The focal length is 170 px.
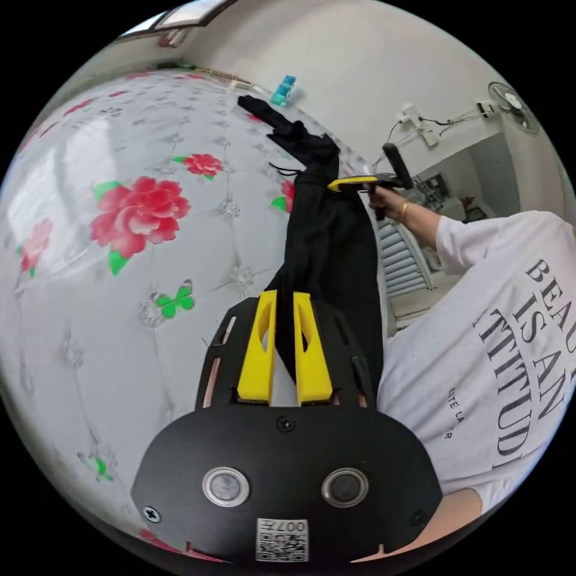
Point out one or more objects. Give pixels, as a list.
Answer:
- floral bed cover [120,180]

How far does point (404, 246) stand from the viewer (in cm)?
112.2

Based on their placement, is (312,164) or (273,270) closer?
(273,270)

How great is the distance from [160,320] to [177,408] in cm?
9.2

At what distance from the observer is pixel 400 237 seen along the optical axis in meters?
1.083

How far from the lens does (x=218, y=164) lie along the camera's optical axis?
247 mm

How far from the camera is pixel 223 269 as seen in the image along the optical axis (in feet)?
0.655

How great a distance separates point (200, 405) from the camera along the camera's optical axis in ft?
0.176

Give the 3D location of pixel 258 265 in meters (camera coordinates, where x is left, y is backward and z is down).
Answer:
(0.044, -0.232, -0.039)

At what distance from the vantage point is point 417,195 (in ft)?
5.688

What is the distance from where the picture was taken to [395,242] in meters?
1.147

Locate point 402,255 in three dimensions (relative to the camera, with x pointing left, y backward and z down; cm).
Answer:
(-93.0, -119.1, -31.4)

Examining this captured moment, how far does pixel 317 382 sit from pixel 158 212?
0.827 ft

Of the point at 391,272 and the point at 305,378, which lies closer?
the point at 305,378

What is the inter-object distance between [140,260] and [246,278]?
13.3 cm

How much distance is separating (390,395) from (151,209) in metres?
0.463

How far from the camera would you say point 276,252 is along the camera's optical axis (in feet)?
0.852

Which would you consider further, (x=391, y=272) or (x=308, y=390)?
(x=391, y=272)
